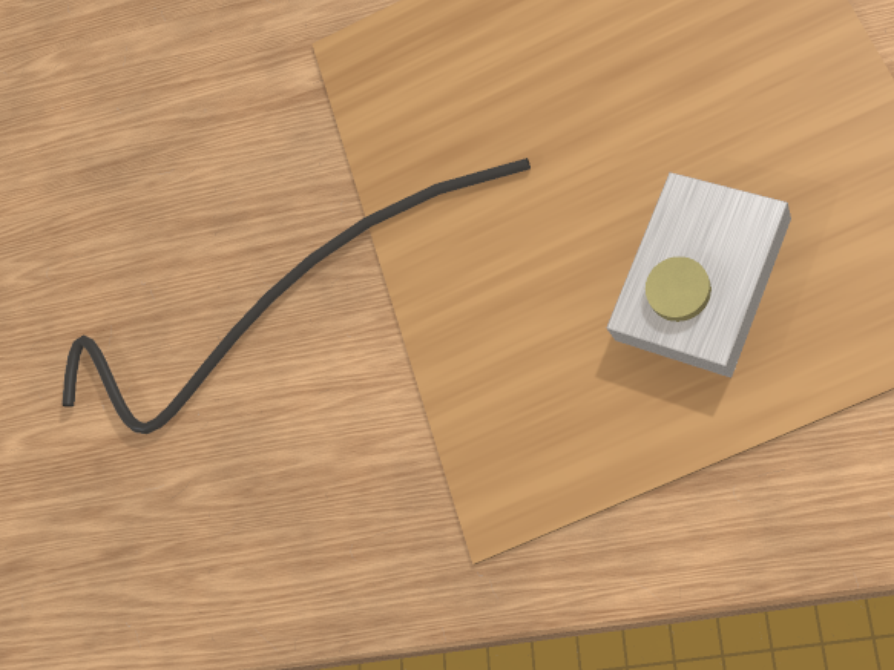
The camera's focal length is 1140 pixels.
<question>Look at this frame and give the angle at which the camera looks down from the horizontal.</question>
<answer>62 deg</answer>
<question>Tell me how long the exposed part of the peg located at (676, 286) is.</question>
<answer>0.6 centimetres</answer>
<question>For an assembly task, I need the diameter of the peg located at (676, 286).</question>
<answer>2.9 centimetres</answer>
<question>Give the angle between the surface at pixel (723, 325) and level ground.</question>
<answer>0 deg</answer>
